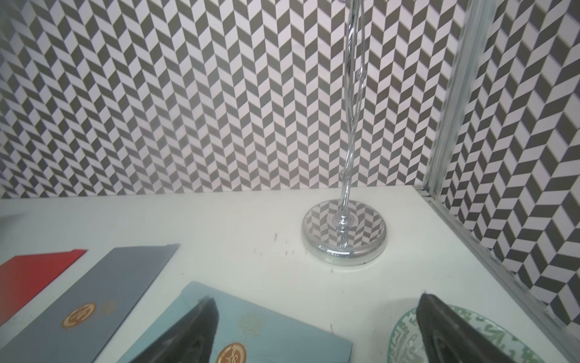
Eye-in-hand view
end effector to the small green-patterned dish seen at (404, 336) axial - 58 millimeters
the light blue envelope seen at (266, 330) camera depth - 215 millimeters
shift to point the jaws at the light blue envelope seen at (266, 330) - 40 millimeters left / 134 millimeters down
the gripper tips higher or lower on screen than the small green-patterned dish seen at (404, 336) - higher
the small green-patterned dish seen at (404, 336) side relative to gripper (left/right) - right
